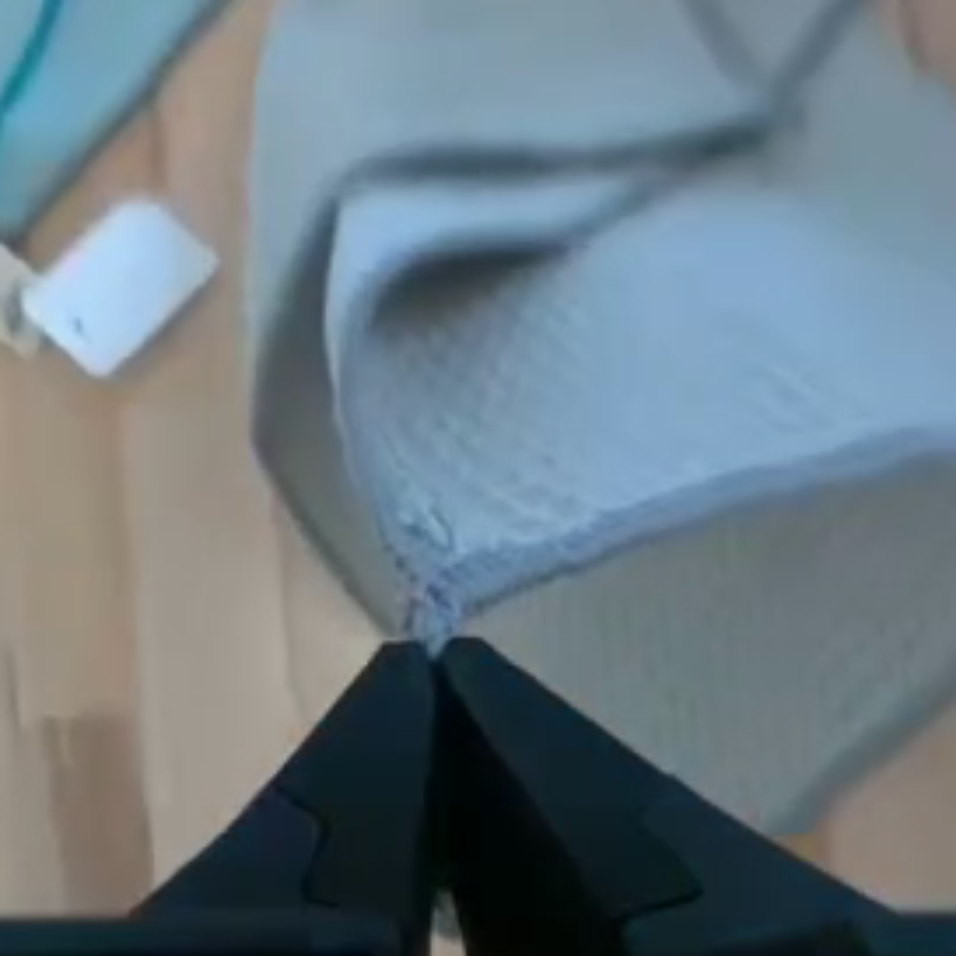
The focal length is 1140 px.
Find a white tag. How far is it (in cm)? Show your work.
Pixel: (138, 267)
Opposite edges: (58, 345), (179, 224)
Span in the image = √((179 − 58)² + (345 − 224)²) = 171 px
Real span ≈ 4.9 cm
Distance from the camera = focal length × real span / span in the image = 1140 × 4.9 / 171 = 32.7 cm
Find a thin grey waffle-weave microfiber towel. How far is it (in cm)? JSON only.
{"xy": [758, 534], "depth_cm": 26.6}
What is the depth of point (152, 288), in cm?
32.5
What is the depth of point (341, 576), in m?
0.304
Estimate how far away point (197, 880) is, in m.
0.063
